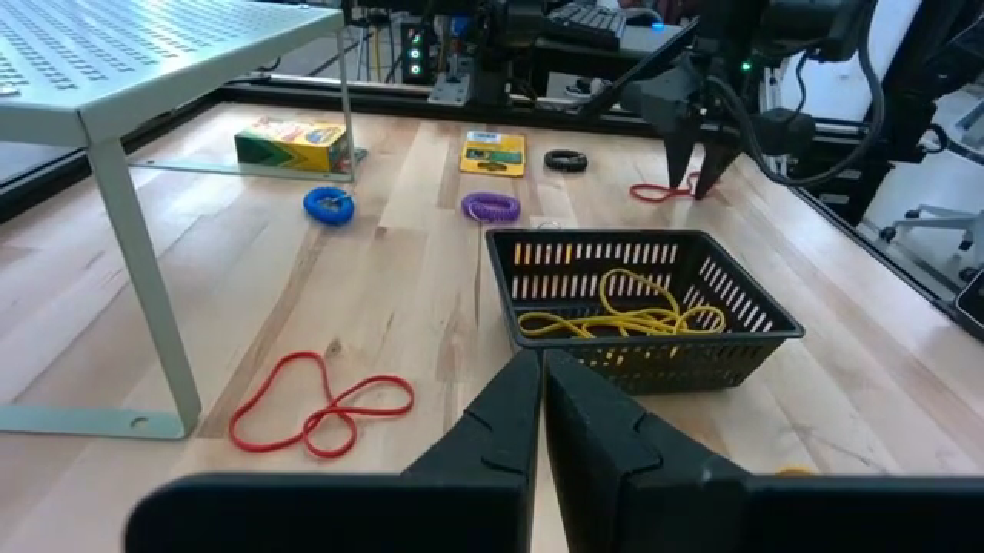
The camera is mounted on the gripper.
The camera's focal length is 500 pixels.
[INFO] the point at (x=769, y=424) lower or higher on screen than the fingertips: lower
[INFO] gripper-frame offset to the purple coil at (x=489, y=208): left 1.8 cm; down 3.9 cm; forward 36.1 cm
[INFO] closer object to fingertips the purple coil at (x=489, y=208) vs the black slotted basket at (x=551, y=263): the black slotted basket
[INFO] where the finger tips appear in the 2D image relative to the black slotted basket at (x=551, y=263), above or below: below
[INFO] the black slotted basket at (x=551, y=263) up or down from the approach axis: down
